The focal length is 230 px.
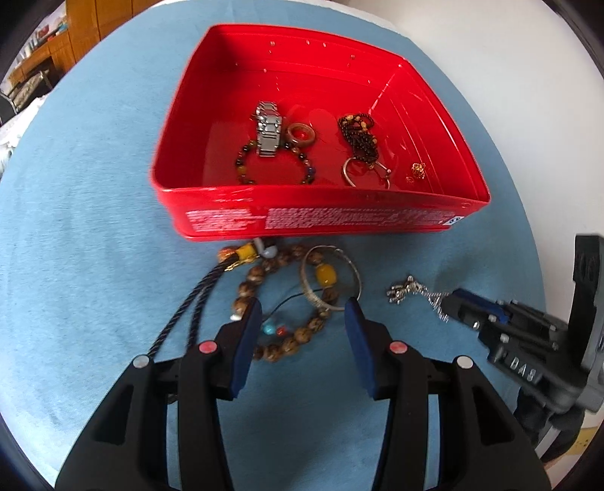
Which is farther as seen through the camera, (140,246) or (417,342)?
(417,342)

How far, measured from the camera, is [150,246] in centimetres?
13.5

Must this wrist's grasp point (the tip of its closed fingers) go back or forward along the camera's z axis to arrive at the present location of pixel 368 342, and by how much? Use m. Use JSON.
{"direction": "back", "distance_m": 0.050}

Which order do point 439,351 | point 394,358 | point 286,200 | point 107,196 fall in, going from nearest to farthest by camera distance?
point 394,358
point 286,200
point 107,196
point 439,351

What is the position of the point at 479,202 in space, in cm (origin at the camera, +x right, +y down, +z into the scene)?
(13.2, -3.7, 13.7)

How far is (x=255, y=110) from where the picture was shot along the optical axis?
0.192 meters

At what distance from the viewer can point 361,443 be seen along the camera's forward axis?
0.421ft

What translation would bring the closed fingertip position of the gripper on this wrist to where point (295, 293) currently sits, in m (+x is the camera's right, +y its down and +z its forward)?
(-0.005, -0.007, 0.022)

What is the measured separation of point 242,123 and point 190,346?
0.606 ft

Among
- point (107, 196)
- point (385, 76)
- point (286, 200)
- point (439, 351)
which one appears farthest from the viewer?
point (385, 76)

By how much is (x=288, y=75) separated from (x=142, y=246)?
24.0 cm

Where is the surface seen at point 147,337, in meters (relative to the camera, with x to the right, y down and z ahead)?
(-0.101, 0.055, 0.118)

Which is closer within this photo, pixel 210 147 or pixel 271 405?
pixel 271 405

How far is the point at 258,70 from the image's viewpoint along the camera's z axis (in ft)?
0.673

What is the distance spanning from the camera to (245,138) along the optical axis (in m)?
0.179

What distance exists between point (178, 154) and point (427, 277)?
0.217 meters

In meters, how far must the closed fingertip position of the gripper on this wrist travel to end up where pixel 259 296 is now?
0.033

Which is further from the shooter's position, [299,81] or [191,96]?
[299,81]

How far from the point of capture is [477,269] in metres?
0.208

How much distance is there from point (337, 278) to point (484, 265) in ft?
0.634

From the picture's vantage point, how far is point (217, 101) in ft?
0.605

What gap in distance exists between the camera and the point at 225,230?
0.441 ft

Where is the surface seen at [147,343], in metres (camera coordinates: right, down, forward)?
(-0.100, 0.059, 0.117)

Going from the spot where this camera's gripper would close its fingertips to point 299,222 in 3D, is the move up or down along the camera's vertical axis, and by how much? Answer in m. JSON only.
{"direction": "up", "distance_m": 0.052}

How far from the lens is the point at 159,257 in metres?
0.135

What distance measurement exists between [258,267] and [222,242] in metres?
0.030

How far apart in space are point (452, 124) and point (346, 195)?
0.158m
